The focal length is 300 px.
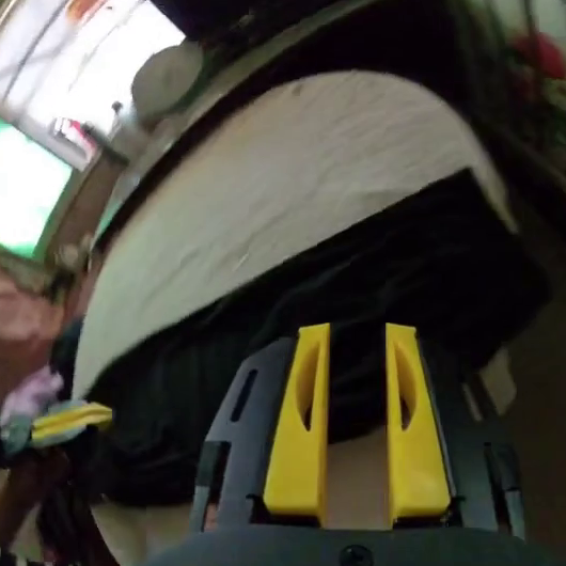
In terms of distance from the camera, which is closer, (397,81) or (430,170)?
(430,170)

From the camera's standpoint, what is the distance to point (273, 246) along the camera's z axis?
390mm

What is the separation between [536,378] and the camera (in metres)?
0.655

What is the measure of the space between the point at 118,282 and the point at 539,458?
4.264ft

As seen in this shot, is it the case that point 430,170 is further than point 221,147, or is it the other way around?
point 221,147

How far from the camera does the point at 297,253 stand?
356 mm

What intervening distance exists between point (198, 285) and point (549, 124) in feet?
2.959

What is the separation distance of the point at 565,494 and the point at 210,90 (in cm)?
170.8

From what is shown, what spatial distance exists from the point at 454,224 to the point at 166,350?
1.433 ft

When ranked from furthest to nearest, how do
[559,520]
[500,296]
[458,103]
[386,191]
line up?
1. [458,103]
2. [559,520]
3. [386,191]
4. [500,296]

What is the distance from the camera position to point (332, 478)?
0.209 metres

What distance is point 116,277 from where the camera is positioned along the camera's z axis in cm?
79.5

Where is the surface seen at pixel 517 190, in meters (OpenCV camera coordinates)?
(0.856, -0.393, 0.880)

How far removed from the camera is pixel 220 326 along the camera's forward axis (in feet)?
1.288

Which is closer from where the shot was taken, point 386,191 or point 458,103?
point 386,191

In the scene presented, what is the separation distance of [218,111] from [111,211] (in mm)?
541

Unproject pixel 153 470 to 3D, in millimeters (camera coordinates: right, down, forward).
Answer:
(-203, 256, 365)

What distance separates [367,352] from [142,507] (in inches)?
17.37

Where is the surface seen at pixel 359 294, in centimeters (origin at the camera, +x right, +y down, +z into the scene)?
(7.1, 1.0, 27.2)

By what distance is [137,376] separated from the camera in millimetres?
501

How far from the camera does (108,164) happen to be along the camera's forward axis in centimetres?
136.9

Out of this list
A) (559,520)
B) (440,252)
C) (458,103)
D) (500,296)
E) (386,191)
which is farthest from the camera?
(458,103)

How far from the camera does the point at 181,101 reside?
3.348 ft
